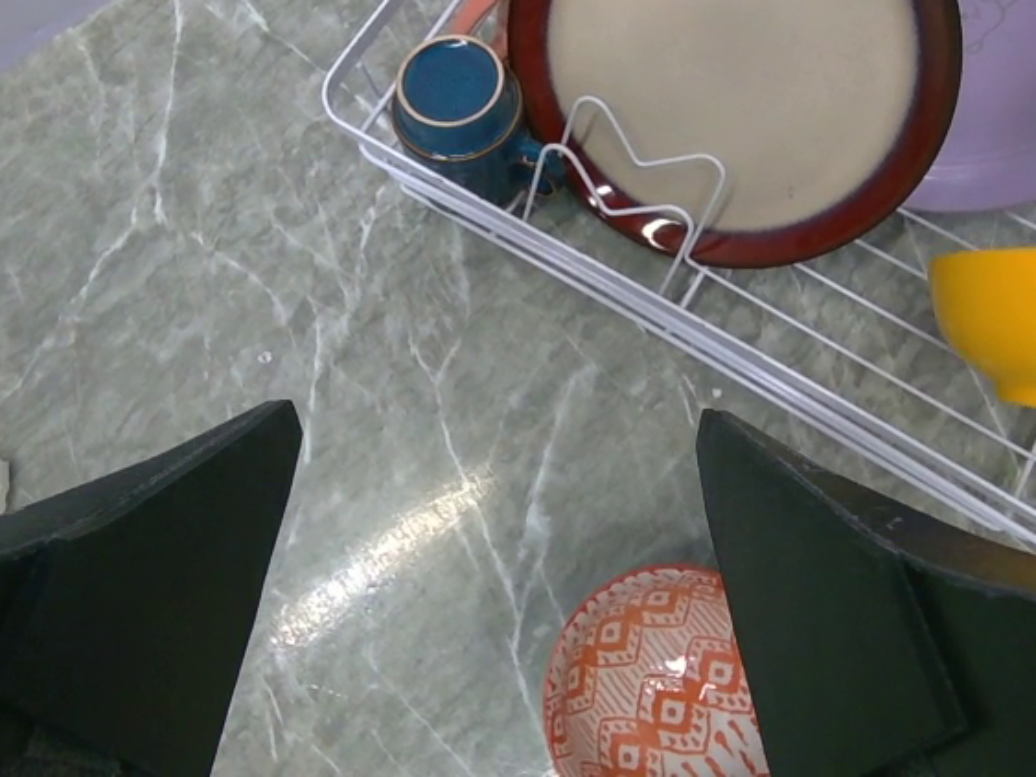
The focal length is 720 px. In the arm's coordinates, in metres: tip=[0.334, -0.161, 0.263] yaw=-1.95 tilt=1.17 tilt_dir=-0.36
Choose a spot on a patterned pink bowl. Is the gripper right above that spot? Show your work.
Patterned pink bowl: pixel (646, 695)
Spot straight below the gripper: (533, 503)
Offset right in the image ≈ 0.058 m
Offset up in the image ≈ -0.093 m
Image right, in the arm's axes = (cos(yaw), sin(yaw)) = (cos(-1.95), sin(-1.95)) = (-0.370, -0.929)
Image up, in the arm's axes = (-sin(yaw), cos(yaw)) = (0.929, -0.370)
Move = offset right × image right + offset up × image up = 0.058 × (-0.370, -0.929) + (-0.093) × (0.929, -0.370) = (-0.108, -0.019) m
Goal = tip + move = (0.334, -0.161) + (-0.108, -0.019) = (0.226, -0.180) m
Length of the move = √((-0.108)² + (-0.019)²) = 0.110 m
Lined up (within 0.02 m)? 0.110 ≥ 0.02, so no
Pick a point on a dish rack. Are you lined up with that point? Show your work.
Dish rack: pixel (830, 336)
Spot straight below the gripper: (533, 503)
Offset right in the image ≈ 0.168 m
Offset up in the image ≈ 0.093 m
Image right, in the arm's axes = (cos(yaw), sin(yaw)) = (cos(-1.95), sin(-1.95)) = (-0.370, -0.929)
Image up, in the arm's axes = (-sin(yaw), cos(yaw)) = (0.929, -0.370)
Move = offset right × image right + offset up × image up = 0.168 × (-0.370, -0.929) + 0.093 × (0.929, -0.370) = (0.024, -0.190) m
Goal = tip + move = (0.334, -0.161) + (0.024, -0.190) = (0.358, -0.351) m
Length of the move = √(0.024² + (-0.190)²) = 0.192 m
Lined up (within 0.02 m)? 0.192 ≥ 0.02, so no
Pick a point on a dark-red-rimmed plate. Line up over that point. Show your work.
Dark-red-rimmed plate: pixel (786, 50)
Spot straight below the gripper: (533, 503)
Offset right in the image ≈ 0.112 m
Offset up in the image ≈ 0.183 m
Image right, in the arm's axes = (cos(yaw), sin(yaw)) = (cos(-1.95), sin(-1.95)) = (-0.370, -0.929)
Image up, in the arm's axes = (-sin(yaw), cos(yaw)) = (0.929, -0.370)
Move = offset right × image right + offset up × image up = 0.112 × (-0.370, -0.929) + 0.183 × (0.929, -0.370) = (0.129, -0.172) m
Goal = tip + move = (0.334, -0.161) + (0.129, -0.172) = (0.463, -0.333) m
Length of the move = √(0.129² + (-0.172)²) = 0.215 m
Lined up to begin with (within 0.02 m)? 0.215 ≥ 0.02, so no
